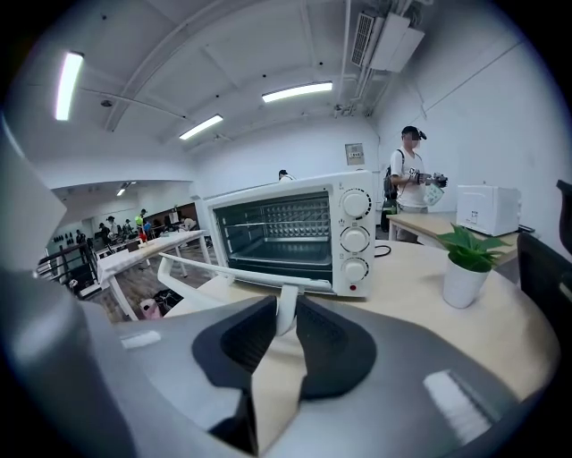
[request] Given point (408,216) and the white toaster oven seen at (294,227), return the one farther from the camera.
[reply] point (408,216)
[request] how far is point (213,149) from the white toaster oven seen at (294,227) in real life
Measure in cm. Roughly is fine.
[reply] 482 centimeters
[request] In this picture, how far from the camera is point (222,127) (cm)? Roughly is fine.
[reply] 306 centimeters
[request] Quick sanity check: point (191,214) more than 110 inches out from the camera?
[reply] yep
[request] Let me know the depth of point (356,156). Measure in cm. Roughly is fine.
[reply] 310 centimeters
